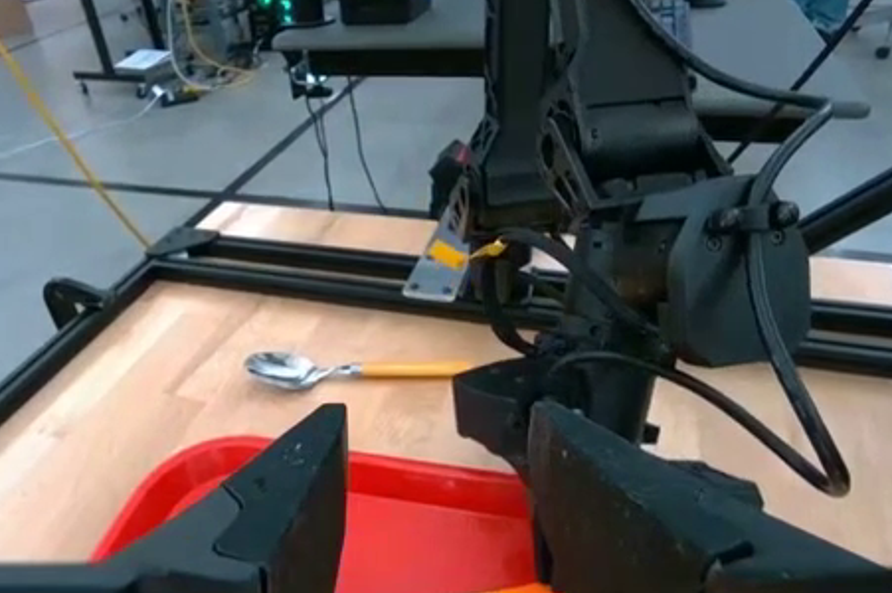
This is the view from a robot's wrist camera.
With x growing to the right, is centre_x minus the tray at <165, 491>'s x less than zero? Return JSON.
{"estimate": "no"}
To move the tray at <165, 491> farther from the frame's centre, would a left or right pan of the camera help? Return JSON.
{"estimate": "right"}
